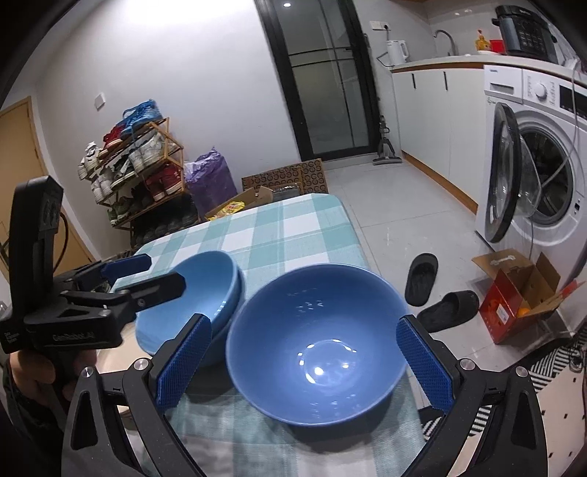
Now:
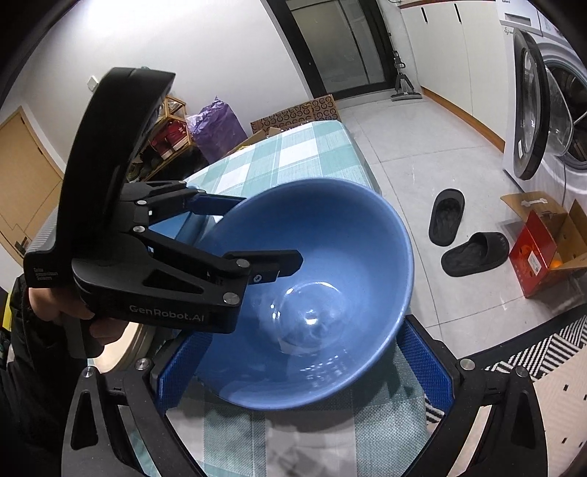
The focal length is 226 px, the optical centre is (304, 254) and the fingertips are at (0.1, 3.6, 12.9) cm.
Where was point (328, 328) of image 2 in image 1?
[343, 375]
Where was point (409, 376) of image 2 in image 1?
[408, 406]
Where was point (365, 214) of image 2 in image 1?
[368, 290]
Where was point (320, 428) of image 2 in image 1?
[342, 448]
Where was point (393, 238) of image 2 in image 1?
[392, 306]
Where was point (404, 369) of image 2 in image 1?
[405, 400]
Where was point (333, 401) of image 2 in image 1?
[351, 428]
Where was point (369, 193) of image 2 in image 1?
[372, 275]
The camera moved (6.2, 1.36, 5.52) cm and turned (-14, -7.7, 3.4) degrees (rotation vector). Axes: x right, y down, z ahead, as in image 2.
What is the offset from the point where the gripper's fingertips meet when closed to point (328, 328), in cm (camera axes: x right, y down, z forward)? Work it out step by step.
Same point in image 1: (343, 375)
Lens distortion: too large to triangulate
Estimated depth: about 17.5 cm
Right of the camera: about 1.9 cm
Down from the camera: about 6.1 cm
From the fingertips = (right, down, depth) - fingertips = (1.9, 6.1, 17.5) - (0.1, 3.6, 12.9) = (1.8, 2.5, 4.6) cm
Between the fingers? no
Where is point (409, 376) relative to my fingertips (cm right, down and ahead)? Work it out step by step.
Same point in image 1: (408, 406)
Lens distortion: too large to triangulate
Estimated depth: about 14.2 cm
Right of the camera: about 8.1 cm
Down from the camera: about 9.5 cm
From the fingertips = (right, down, depth) - fingertips = (8.1, 9.5, 14.2) - (0.1, 3.6, 12.9) = (8.0, 5.9, 1.3) cm
Between the fingers? no
